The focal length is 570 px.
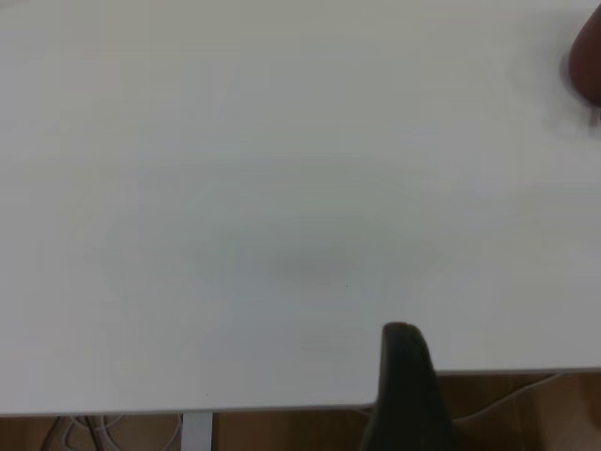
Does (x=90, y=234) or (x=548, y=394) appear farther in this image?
(x=548, y=394)

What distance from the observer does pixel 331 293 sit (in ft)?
1.604

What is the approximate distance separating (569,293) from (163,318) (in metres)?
0.340

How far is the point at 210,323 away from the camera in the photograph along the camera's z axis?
1.573ft

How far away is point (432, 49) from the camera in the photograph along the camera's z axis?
23.28 inches

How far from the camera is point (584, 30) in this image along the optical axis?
1.776ft

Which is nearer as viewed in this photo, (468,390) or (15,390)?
(15,390)

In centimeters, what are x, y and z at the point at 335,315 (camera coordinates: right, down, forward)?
(2.4, 7.0, 48.2)

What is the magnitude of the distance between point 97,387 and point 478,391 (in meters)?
1.010

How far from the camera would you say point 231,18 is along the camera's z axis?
610 millimetres

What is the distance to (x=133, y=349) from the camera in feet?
1.548

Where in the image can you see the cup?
(588,61)

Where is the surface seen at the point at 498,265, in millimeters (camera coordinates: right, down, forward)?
(165, 29, 498)

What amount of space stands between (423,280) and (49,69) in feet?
1.390

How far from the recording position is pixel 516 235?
1.670 ft

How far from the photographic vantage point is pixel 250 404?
1.490 ft

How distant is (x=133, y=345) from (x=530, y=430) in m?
1.046
